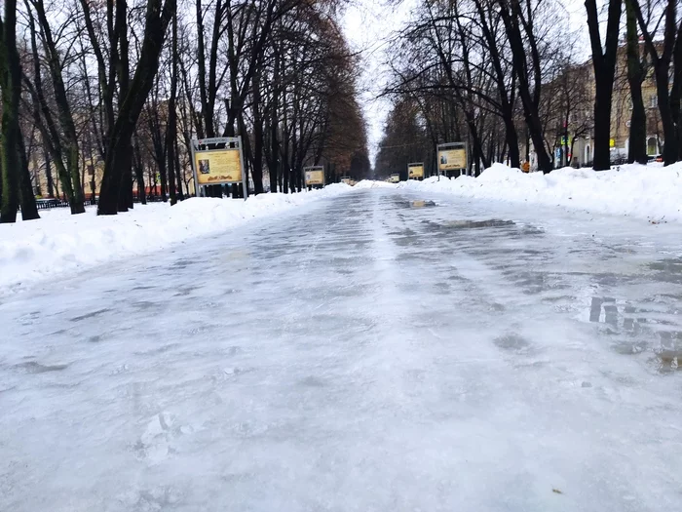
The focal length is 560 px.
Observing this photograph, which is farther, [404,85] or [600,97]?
[404,85]

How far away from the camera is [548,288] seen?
15.9 feet

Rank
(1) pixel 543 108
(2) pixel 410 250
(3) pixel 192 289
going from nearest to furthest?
1. (3) pixel 192 289
2. (2) pixel 410 250
3. (1) pixel 543 108

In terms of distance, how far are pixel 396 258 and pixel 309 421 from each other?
4.62 metres

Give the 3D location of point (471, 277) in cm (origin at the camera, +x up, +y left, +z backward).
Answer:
(-21, -129, -553)

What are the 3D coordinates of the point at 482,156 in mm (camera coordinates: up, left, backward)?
(6699, -9556, -37469)

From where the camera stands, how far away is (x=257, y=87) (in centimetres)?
2755

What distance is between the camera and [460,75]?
101 feet

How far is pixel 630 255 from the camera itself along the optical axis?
6340 mm

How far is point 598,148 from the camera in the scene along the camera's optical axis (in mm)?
17328

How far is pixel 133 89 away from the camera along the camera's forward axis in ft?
49.3

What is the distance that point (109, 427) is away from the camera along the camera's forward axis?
2.60m

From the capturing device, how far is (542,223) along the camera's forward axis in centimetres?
1032

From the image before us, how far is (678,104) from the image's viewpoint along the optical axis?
73.4ft

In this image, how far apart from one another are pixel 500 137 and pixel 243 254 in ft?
181

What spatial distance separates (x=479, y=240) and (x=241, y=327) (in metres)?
5.21

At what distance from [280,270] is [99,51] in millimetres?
20939

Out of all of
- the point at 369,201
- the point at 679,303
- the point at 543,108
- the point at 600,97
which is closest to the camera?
the point at 679,303

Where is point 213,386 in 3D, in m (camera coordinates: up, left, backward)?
(-0.70, 0.68, -2.99)

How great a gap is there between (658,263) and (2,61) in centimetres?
1699

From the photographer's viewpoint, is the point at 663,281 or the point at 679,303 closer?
the point at 679,303

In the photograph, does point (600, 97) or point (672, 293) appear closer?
point (672, 293)

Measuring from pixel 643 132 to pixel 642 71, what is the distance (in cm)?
247
